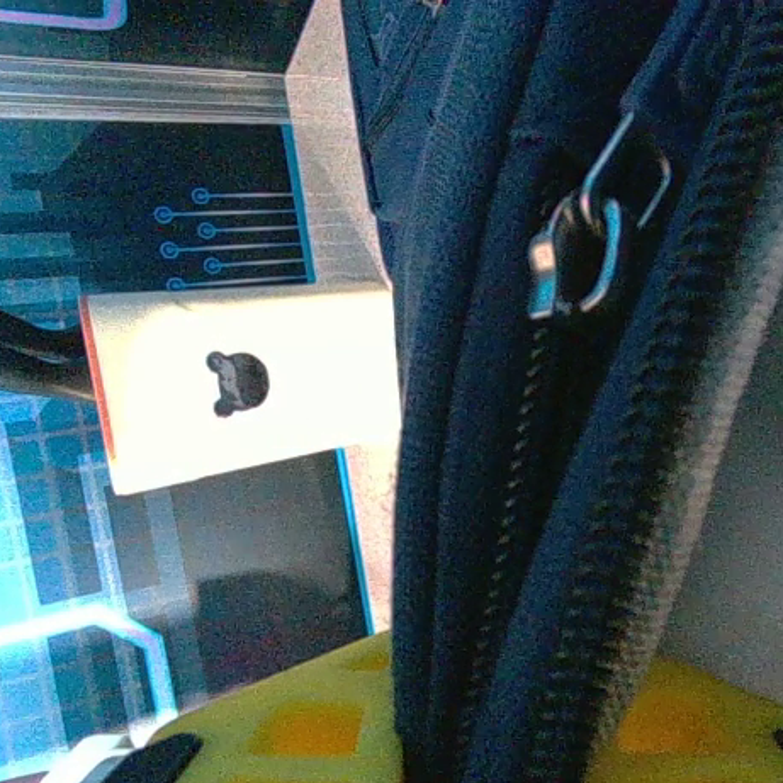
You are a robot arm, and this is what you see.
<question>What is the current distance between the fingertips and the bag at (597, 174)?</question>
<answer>6.6 centimeters.</answer>
